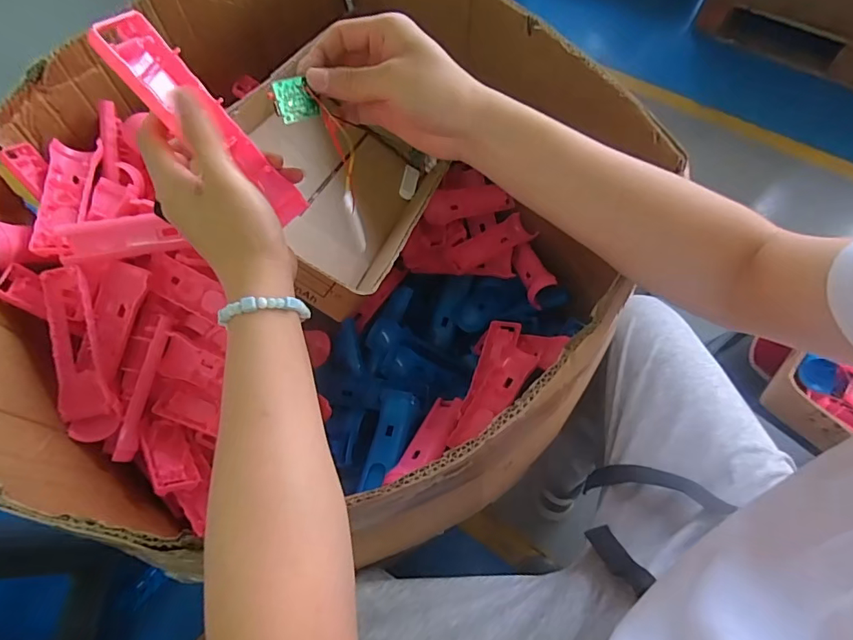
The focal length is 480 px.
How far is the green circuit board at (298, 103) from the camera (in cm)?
32.2
